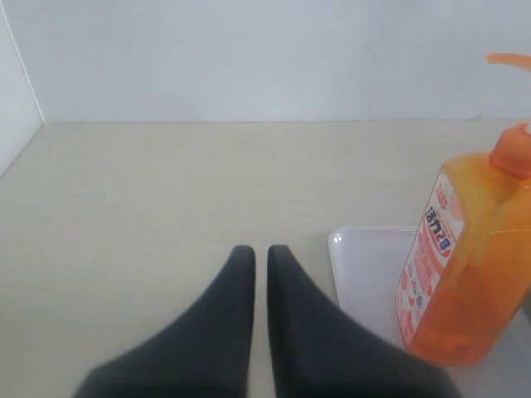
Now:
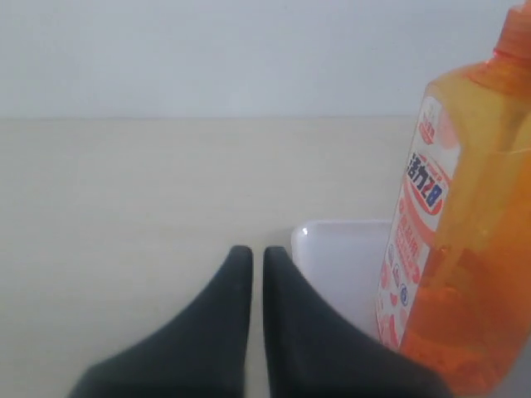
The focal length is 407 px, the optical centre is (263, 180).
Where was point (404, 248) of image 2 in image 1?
[421, 269]
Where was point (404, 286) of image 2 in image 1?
[420, 295]
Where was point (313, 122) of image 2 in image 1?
[337, 126]
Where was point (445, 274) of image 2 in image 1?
[450, 293]
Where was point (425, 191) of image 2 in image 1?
[438, 237]
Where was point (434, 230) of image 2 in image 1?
[444, 266]
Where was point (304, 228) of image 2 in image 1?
[337, 233]
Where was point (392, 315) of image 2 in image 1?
[409, 311]
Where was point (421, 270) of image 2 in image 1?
[433, 289]
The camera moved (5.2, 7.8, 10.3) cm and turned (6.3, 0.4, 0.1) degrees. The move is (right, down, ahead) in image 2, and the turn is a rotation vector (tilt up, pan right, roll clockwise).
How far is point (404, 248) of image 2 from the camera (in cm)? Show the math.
Match in image 1: (421, 269)
Lens distortion: small
Without the rotation = (421, 269) rotated by (-6.3, -0.4, -0.1) degrees = (423, 317)
Disparity in y = 317 - 248 = 69 px
Pixels from centre = 317 - 180 = 137 px
Depth = (focal length · move down - pixels from centre · move ahead) / disparity = (407 · 7.8 - 137 · 10.3) / 69 = (3174.6 - 1411.1) / 69 = 1763.5 / 69 = 25.6 cm
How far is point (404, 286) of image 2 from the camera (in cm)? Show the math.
Match in image 1: (420, 295)
Lens distortion: small
Without the rotation = (420, 295) rotated by (-6.3, -0.4, -0.1) degrees = (423, 344)
Disparity in y = 344 - 286 = 58 px
Pixels from centre = 344 - 180 = 164 px
Depth = (focal length · move down - pixels from centre · move ahead) / disparity = (407 · 7.8 - 164 · 10.3) / 58 = (3174.6 - 1689.2) / 58 = 1485.4 / 58 = 25.6 cm
